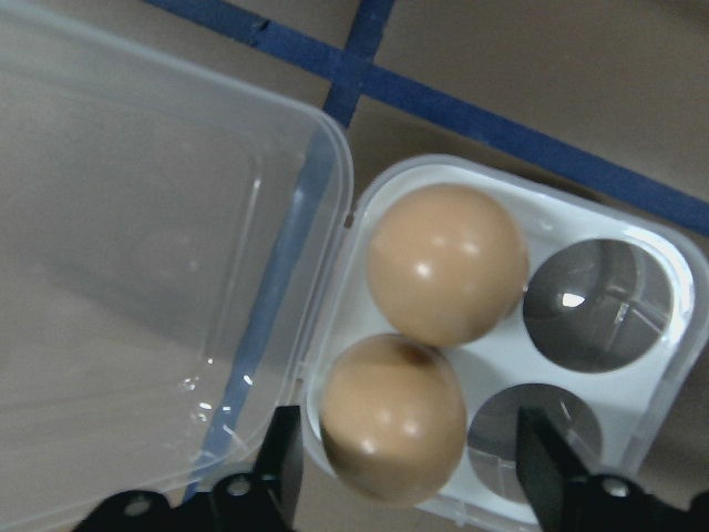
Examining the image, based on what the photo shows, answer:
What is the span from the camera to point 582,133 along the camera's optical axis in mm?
163

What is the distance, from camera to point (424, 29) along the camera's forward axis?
16.0 cm

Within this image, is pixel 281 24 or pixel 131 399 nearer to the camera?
pixel 281 24

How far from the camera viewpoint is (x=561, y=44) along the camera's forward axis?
0.519 ft

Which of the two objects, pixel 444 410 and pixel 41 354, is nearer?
pixel 444 410

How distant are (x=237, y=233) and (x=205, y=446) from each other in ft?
0.279

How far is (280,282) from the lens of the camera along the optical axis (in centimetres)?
17.9

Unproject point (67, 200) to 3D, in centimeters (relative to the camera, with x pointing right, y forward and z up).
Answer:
(-10.2, 17.9, 2.3)

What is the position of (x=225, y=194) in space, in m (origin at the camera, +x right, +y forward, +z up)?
(-0.046, 0.175, 0.025)

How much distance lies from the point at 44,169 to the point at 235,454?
125 millimetres

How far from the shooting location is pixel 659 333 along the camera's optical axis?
0.147m

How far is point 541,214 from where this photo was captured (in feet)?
0.460

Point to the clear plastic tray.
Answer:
[664, 366]

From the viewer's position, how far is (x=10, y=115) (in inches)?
6.85

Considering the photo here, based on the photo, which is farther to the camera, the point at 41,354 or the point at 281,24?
the point at 41,354

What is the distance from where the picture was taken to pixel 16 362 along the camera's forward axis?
0.195 metres

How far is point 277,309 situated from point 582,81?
0.124 m

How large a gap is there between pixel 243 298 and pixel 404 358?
0.071 m
